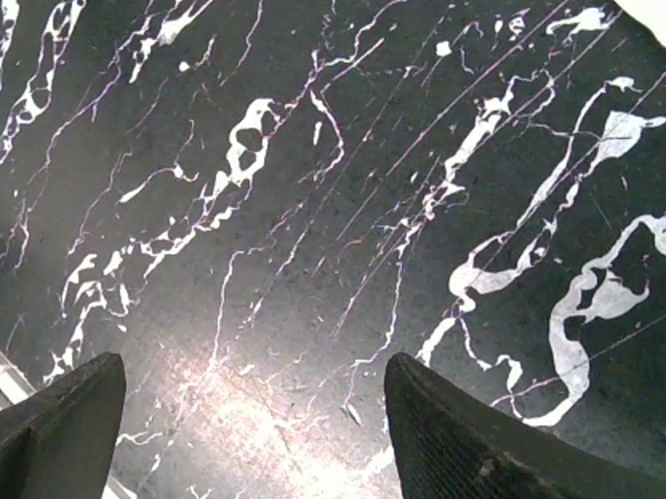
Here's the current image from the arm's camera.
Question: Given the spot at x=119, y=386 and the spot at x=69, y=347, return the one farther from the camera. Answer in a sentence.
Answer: The spot at x=69, y=347 is more distant.

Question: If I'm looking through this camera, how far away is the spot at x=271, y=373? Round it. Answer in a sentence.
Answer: Its depth is about 0.28 metres.

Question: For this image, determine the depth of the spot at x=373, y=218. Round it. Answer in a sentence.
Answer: The camera is 0.28 metres from the spot at x=373, y=218.

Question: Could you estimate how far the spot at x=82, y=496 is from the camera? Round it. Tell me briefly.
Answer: Depth: 0.11 metres.

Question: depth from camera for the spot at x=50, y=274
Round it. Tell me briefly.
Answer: Approximately 0.34 metres.

